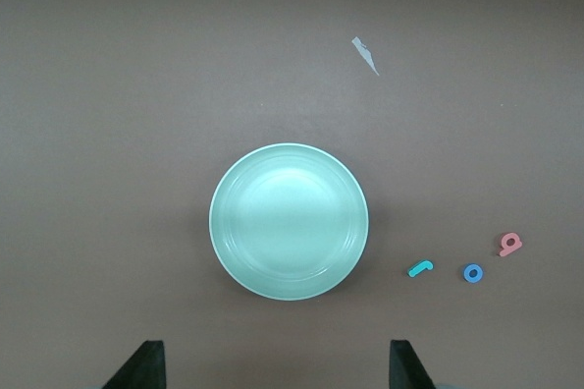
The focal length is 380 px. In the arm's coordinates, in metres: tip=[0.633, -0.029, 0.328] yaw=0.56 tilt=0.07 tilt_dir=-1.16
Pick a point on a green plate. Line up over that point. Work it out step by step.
Green plate: at (290, 219)
Spot straight below the gripper: (297, 213)
Offset right in the image ≈ -0.010 m
Offset up in the image ≈ -0.008 m
Image right, in the arm's axes = (cos(yaw), sin(yaw)) = (cos(0.56), sin(0.56)) = (0.847, 0.531)
Image up, in the arm's axes = (-sin(yaw), cos(yaw)) = (-0.531, 0.847)
Move = offset right × image right + offset up × image up = -0.010 × (0.847, 0.531) + (-0.008) × (-0.531, 0.847) = (-0.004, -0.012) m
Goal = tip + move = (0.633, -0.029) + (-0.004, -0.012) = (0.629, -0.041) m
Length of the move = √((-0.004)² + (-0.012)²) = 0.013 m
Lined up before the move (within 0.02 m)? 0.013 < 0.02, so yes
